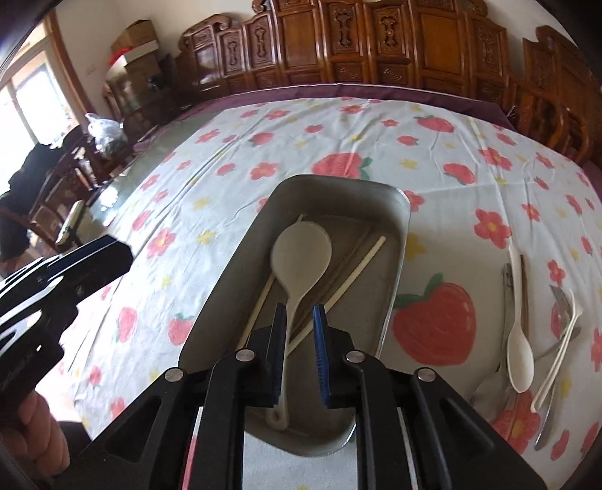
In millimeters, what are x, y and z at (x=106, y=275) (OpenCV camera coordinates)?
(-100, 11, 88)

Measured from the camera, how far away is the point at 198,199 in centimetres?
32.9

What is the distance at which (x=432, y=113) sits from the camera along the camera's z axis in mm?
365

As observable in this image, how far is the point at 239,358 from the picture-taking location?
7.6 cm

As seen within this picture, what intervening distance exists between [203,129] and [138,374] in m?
0.600

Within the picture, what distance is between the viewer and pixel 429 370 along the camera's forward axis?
0.067 meters

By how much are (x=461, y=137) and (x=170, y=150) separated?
688 millimetres

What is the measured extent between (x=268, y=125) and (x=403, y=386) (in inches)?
19.69

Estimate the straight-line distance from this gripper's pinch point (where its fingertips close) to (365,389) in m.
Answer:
0.070

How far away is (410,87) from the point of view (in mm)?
782

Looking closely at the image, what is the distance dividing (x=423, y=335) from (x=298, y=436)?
12.5 cm

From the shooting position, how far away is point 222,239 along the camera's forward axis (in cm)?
26.7

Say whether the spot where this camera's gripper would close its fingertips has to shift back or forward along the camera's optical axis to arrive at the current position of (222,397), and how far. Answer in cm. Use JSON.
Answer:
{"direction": "back", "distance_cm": 7.1}

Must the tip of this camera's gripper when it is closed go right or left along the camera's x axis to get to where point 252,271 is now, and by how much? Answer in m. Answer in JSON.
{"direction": "left", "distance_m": 0.042}

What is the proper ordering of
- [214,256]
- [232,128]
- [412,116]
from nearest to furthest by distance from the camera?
1. [214,256]
2. [412,116]
3. [232,128]

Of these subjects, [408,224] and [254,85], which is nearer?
[408,224]

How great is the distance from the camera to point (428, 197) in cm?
23.9

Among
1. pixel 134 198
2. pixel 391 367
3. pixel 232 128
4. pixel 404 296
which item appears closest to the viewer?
pixel 391 367

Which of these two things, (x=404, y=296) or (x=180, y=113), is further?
(x=180, y=113)

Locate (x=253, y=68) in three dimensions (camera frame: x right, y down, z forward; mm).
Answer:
(-270, -1097, 1021)

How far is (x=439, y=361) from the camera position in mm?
144

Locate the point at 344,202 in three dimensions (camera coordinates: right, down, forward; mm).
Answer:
(44, -51, 221)

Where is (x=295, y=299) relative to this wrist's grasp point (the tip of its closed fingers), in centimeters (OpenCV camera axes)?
(-0.5, 0.1, 6.3)

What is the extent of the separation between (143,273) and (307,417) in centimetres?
27.1

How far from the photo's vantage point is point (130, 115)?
3.416 feet

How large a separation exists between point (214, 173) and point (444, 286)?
1.225 feet

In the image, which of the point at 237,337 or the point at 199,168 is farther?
the point at 199,168
